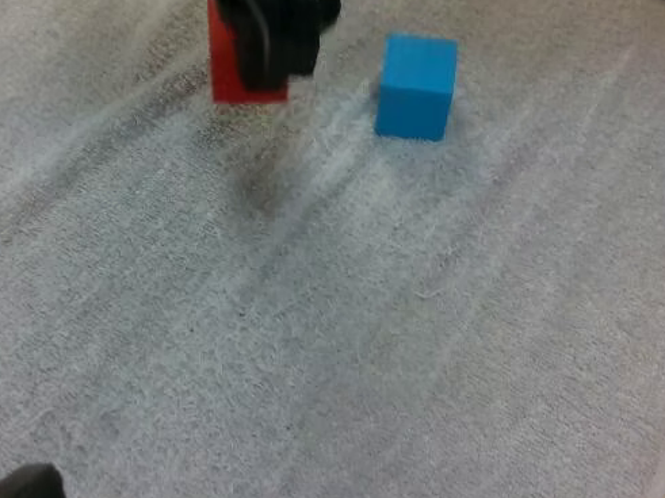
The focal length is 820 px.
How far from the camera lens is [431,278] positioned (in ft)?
1.359

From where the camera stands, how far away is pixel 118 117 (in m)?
0.470

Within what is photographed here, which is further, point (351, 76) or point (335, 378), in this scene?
point (351, 76)

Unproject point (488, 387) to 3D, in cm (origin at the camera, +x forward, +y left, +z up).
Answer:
(38.2, -7.3, -6.5)

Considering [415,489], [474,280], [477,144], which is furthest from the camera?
[477,144]

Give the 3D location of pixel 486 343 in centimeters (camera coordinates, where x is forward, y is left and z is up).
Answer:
(39.5, -7.4, -4.5)

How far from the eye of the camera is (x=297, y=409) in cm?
37.6

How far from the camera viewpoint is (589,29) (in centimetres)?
51.2

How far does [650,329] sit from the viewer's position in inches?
15.70

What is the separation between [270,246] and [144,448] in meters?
0.120

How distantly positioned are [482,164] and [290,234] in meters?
0.114

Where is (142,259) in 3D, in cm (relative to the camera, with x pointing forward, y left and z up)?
(42.0, 9.6, -0.5)

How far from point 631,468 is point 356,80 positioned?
0.261 metres

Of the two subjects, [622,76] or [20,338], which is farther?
[622,76]

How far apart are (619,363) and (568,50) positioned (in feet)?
0.676

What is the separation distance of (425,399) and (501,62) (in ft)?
0.731

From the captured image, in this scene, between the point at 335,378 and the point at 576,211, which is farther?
the point at 576,211

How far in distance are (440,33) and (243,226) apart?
7.13 inches

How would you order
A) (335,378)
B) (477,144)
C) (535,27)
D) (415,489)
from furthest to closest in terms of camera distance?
(535,27) > (477,144) > (335,378) > (415,489)

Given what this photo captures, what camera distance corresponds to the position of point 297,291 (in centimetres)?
41.0

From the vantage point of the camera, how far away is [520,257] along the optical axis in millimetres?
421

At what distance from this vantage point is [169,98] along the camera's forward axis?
0.478 m

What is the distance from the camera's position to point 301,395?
1.244ft
